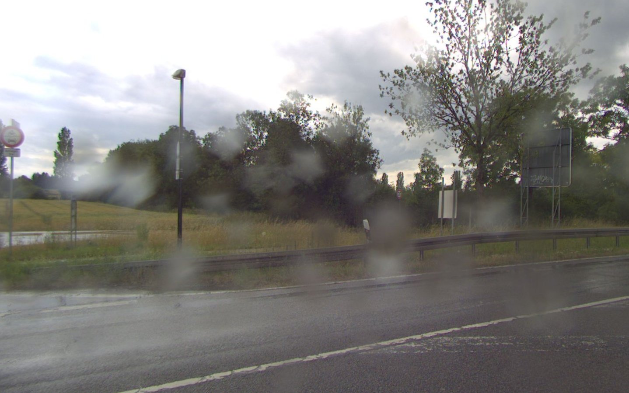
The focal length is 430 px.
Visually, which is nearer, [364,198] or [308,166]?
[308,166]

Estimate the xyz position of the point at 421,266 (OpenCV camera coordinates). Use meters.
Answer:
(2.42, 1.52, 9.71)

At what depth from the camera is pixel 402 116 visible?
2222cm

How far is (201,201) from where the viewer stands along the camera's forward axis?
53.8m

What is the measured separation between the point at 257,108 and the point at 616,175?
126 ft

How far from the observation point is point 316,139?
35408mm

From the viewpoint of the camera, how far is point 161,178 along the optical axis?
2333 inches

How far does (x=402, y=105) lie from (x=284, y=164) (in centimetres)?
1387

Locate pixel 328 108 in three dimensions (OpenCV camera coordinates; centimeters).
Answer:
(123, -753, 3835)

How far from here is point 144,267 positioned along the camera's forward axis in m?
8.43

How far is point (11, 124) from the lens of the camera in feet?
39.6

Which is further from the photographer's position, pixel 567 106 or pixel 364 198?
pixel 567 106

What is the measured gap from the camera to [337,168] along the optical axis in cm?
3639

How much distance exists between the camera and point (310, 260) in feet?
32.5

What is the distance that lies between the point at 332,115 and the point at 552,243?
26.6m

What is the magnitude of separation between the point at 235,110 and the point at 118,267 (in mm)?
40307

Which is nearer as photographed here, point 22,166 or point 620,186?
point 22,166

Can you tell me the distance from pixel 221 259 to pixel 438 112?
1729cm

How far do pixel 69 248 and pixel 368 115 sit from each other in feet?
117

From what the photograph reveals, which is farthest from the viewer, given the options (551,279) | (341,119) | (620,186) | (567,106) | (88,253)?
(620,186)

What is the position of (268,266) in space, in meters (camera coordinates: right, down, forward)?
(-0.98, 1.44, 9.29)

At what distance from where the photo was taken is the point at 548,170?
20.9 meters

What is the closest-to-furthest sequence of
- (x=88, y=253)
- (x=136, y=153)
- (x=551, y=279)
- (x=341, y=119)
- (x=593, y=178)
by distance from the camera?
(x=88, y=253) → (x=551, y=279) → (x=341, y=119) → (x=593, y=178) → (x=136, y=153)
